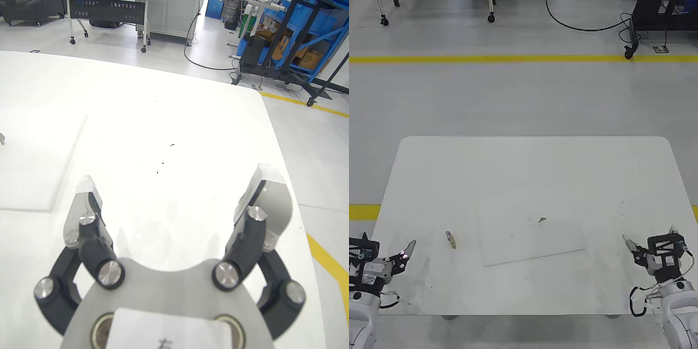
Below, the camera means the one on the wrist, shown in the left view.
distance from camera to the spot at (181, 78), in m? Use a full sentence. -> In this image, the depth of the spot at (181, 78) is roughly 0.407 metres.
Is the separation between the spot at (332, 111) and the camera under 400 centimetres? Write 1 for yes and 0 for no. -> 1
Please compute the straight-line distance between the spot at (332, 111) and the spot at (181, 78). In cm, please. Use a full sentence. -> The Euclidean distance from the spot at (332, 111) to the spot at (181, 78) measures 246.9 centimetres.
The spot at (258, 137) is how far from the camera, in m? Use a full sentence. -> The spot at (258, 137) is at a depth of 0.327 metres.
